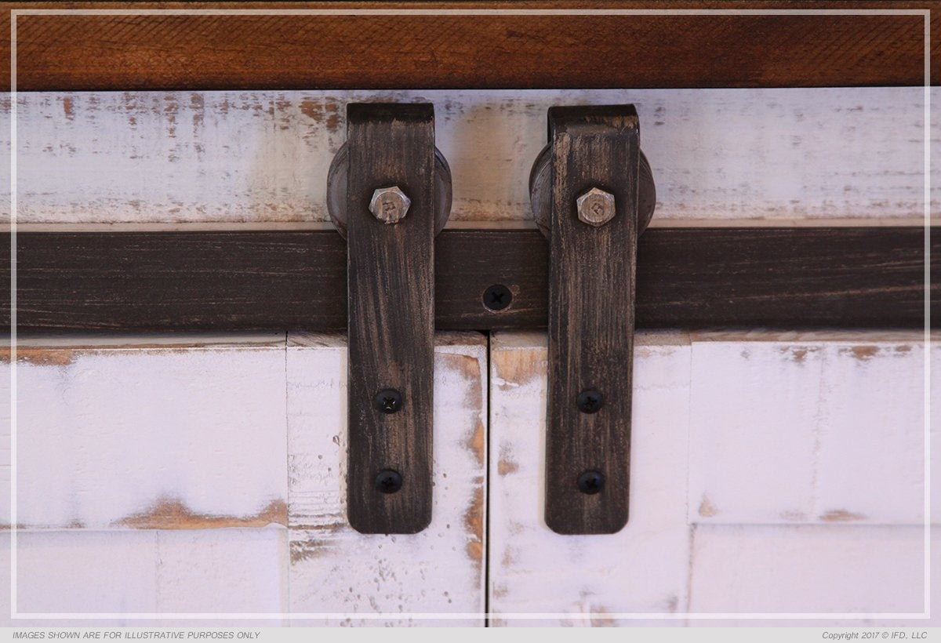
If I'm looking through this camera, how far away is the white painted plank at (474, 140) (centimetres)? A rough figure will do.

47

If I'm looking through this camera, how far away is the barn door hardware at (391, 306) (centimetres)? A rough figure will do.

45

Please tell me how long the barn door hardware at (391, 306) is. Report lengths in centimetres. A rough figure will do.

15

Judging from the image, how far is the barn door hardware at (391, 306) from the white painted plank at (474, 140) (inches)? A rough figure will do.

3

